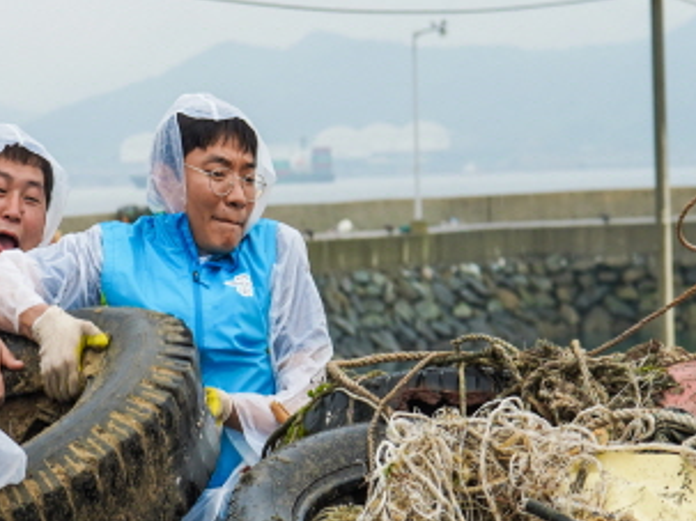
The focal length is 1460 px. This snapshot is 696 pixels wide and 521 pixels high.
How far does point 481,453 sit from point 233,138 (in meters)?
1.40

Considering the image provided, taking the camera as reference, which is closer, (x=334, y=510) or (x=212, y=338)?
(x=334, y=510)

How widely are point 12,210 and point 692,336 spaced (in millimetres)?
25237

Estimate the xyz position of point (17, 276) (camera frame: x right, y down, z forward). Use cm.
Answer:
(-84, 4, 364)

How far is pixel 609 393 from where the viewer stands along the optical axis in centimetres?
344

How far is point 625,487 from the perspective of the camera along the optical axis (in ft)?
9.01

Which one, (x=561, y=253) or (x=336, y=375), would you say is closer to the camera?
(x=336, y=375)

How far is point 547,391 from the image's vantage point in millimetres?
3347

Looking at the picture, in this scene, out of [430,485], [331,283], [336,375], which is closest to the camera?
[430,485]

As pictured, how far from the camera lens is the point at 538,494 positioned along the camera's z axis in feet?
9.29

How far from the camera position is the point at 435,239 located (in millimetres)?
27738

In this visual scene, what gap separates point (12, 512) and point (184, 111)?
1425mm

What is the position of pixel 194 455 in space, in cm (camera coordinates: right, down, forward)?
(-36, 46, 342)

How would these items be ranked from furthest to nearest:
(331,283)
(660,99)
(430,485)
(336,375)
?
(331,283)
(660,99)
(336,375)
(430,485)

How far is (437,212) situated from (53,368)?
33.5 meters

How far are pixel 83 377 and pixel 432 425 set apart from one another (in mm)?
957

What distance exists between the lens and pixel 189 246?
401 cm

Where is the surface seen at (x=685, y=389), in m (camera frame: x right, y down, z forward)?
(0.78, 0.30, 3.48)

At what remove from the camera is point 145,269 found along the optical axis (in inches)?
155

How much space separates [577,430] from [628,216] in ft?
106

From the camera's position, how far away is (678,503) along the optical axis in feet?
8.86

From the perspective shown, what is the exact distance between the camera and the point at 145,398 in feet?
10.5
